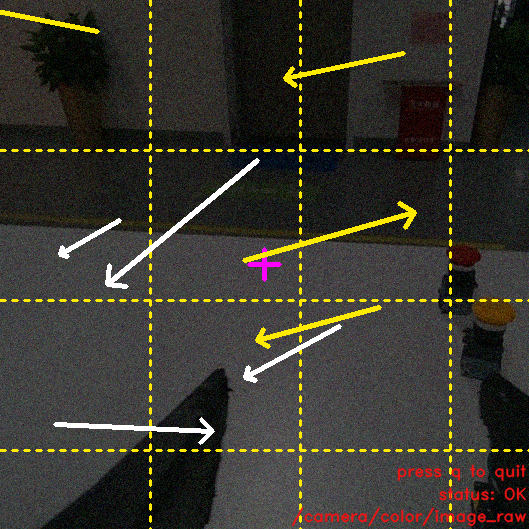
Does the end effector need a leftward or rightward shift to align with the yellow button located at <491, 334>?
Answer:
Right
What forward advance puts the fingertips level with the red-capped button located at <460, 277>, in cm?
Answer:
36.0 centimeters
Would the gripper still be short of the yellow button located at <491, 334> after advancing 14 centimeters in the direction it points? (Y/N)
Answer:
Y
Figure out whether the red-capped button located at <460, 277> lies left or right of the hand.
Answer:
Right
